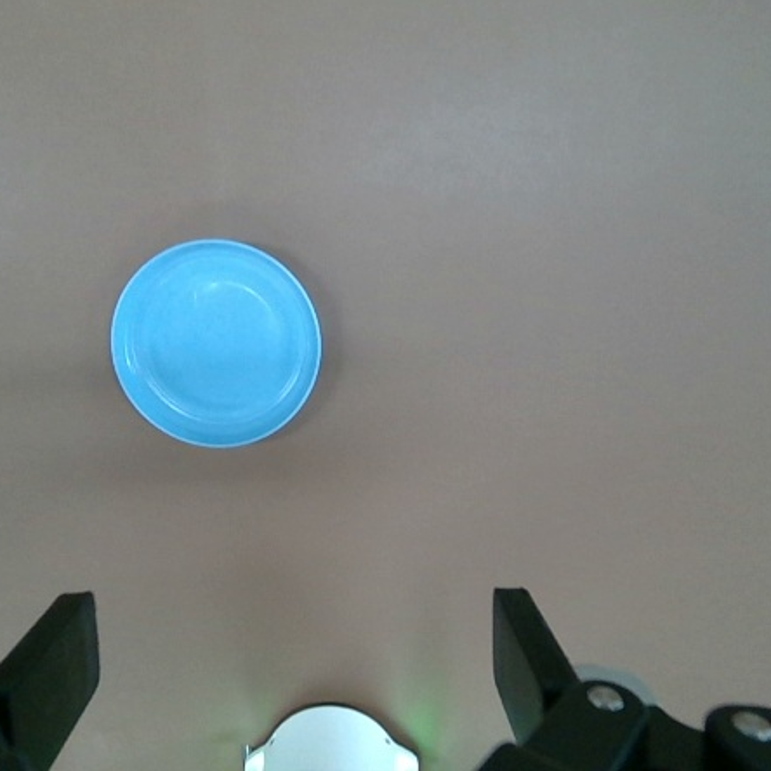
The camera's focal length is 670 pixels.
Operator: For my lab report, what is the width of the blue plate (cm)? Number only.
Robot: 19.7
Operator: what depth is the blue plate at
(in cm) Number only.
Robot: 64.8
